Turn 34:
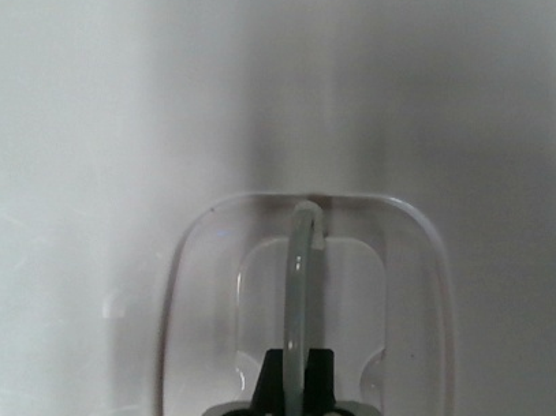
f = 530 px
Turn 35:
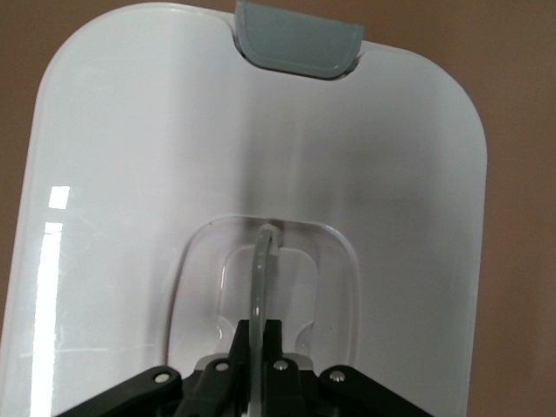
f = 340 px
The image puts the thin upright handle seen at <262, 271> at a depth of 0.168 meters.
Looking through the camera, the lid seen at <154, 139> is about 0.180 meters away.
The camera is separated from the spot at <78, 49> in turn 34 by 0.186 meters.
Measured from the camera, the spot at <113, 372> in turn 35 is 0.169 meters away.
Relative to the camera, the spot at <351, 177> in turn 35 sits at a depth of 0.196 meters.
